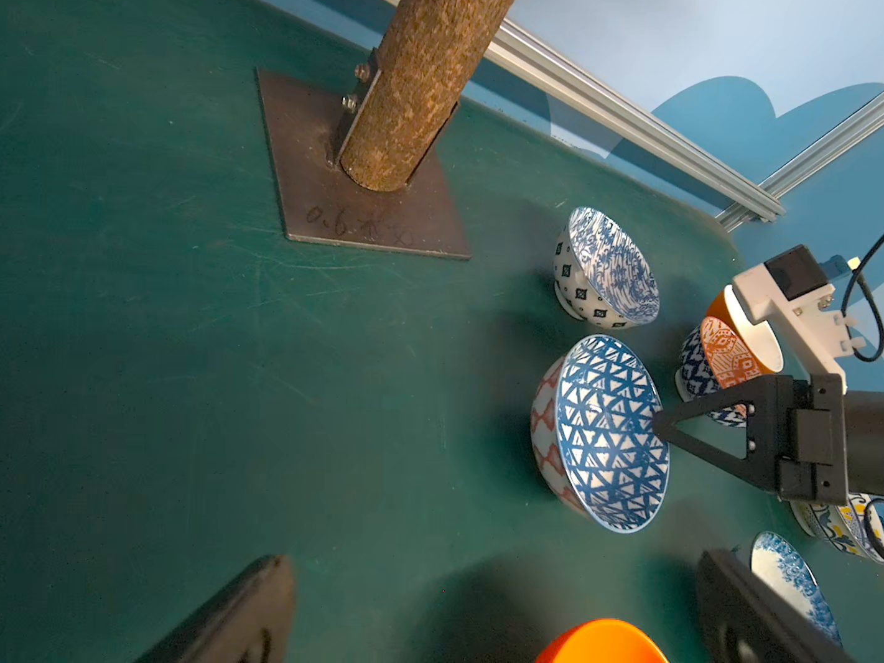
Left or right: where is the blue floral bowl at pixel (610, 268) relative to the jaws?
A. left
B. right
B. right
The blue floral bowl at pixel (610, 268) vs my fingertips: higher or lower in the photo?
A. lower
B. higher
B. higher
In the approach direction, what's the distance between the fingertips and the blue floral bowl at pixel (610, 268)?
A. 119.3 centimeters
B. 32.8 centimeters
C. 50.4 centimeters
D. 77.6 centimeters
B. 32.8 centimeters
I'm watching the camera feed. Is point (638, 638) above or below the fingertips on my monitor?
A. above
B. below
B. below
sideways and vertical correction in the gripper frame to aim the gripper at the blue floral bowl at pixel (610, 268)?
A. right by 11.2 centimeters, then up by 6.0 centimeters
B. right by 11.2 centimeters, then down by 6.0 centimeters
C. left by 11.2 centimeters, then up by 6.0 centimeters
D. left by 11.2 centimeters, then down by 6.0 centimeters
B. right by 11.2 centimeters, then down by 6.0 centimeters
